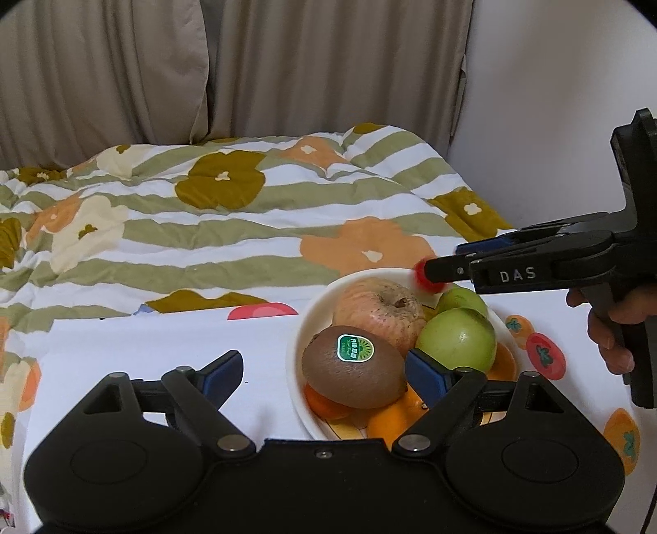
The kiwi @ x=350, y=366 or the white bowl, farther from camera? Format: JSON
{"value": "white bowl"}
Width of the kiwi @ x=350, y=366 please. In centimeters, please. Format: JSON
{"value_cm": 4.5}
What is the distance between the white bowl @ x=318, y=316 and the kiwi @ x=350, y=366, measured point to point, in centimeters? Format: JSON
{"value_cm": 9.2}
